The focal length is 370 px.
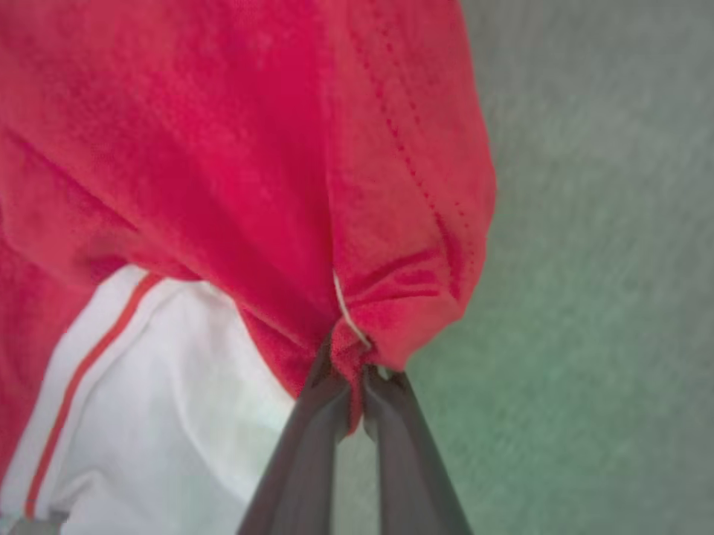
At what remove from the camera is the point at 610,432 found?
0.349 feet

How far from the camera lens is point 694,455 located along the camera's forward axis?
10.3 centimetres

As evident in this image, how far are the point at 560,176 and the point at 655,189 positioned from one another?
2.4 centimetres

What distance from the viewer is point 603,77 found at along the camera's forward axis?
3.74 inches

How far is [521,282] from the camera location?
106 millimetres

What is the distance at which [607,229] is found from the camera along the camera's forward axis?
0.326 ft

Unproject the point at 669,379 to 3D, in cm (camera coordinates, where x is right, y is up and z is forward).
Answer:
(9.0, -3.2, 10.2)

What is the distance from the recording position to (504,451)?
0.371 ft

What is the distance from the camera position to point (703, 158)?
9.3 cm

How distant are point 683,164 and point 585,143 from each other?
2.5 cm

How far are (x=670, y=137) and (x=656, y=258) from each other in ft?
0.10

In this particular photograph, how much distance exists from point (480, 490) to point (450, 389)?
0.123 ft

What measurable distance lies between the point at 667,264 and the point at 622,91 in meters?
0.05

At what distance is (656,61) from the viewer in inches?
3.64

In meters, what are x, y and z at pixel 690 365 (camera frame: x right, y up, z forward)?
(0.095, -0.028, 0.100)

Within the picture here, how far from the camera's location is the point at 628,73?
0.308ft

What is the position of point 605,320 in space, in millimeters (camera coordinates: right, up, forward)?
(71, -15, 103)

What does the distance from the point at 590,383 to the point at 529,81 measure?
86 millimetres
